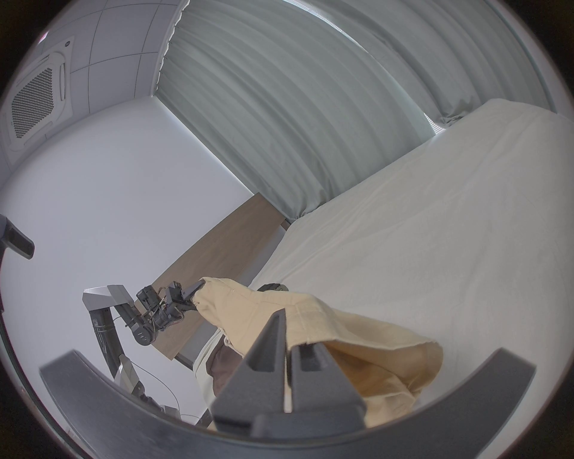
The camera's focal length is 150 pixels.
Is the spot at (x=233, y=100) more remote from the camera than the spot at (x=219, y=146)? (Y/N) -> N
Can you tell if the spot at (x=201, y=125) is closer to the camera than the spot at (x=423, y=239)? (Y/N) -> N
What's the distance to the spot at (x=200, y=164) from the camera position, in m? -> It's about 1.37 m away.
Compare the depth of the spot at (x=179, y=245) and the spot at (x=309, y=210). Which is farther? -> The spot at (x=309, y=210) is deeper.
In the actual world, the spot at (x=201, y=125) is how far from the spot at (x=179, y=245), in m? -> About 1.22 m, straight-line.
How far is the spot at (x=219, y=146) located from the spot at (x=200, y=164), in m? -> Looks like 0.26 m.
